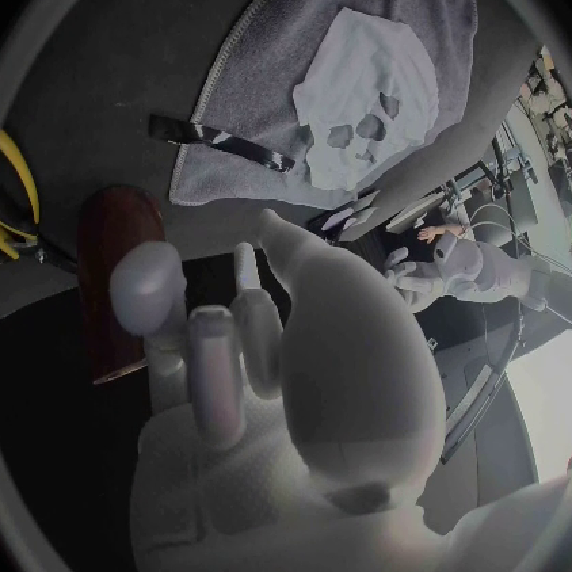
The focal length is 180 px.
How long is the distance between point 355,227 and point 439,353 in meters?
2.768

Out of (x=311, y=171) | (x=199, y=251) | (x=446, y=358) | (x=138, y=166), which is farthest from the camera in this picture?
(x=446, y=358)

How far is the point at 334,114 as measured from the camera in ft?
0.456

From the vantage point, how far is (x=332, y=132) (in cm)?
16.0

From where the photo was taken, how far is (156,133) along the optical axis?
0.092m

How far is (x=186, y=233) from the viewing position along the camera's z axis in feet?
0.721

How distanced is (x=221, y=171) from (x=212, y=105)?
5.7 cm

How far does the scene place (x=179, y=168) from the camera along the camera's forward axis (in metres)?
0.122

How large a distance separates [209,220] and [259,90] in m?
0.151

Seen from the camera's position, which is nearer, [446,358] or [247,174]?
[247,174]

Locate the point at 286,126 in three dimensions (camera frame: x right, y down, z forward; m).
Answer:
(0.000, -0.112, 0.138)

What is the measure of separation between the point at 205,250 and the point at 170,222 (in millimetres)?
104

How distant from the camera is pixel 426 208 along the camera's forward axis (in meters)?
1.219

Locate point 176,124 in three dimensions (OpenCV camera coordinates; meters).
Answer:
(-0.076, -0.091, 0.095)

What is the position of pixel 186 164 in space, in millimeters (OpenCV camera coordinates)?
(-81, -79, 124)

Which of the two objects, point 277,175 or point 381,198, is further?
point 381,198

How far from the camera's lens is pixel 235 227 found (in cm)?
27.0

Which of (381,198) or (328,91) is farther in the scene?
(381,198)

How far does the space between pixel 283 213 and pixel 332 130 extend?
0.499 feet

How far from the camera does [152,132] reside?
89 mm

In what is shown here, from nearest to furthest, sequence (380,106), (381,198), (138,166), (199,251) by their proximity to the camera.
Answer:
(138,166) < (380,106) < (199,251) < (381,198)

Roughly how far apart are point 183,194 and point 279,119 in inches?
4.15

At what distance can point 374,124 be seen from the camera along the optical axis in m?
0.165
